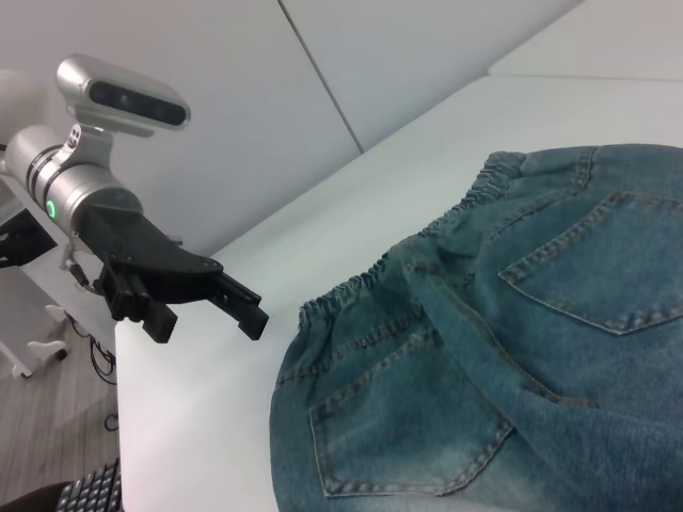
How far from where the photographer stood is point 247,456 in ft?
1.514

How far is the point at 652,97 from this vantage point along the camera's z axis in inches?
23.69

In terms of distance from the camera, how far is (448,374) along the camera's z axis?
1.373 feet

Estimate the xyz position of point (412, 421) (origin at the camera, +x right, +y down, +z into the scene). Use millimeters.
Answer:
(39, 101, 399)

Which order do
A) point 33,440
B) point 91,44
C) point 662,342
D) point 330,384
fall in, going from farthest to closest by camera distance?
point 33,440 > point 91,44 > point 330,384 > point 662,342

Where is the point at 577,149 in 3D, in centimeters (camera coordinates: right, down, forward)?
(20.0, -9.4, 56.7)

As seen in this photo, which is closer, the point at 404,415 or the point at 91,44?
the point at 404,415

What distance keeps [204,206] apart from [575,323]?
1.859 ft

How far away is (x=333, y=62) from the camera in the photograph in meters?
0.836

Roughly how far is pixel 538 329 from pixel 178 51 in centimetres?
54.4

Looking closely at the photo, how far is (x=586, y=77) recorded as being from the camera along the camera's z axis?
2.367ft

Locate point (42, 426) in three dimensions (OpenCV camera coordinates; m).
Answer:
(-1.043, 0.574, 2.225)

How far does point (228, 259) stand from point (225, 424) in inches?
13.50

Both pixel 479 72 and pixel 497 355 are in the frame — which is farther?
pixel 479 72

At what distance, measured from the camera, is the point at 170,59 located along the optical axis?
0.753 meters

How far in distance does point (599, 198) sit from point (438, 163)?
0.259m

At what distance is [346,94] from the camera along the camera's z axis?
2.822 ft

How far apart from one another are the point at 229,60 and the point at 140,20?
0.108 meters

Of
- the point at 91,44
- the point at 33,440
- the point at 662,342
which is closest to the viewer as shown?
the point at 662,342

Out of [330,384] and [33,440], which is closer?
[330,384]

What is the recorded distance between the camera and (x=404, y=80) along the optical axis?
883 mm

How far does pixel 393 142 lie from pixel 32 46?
0.442m

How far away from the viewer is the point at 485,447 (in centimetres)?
35.4
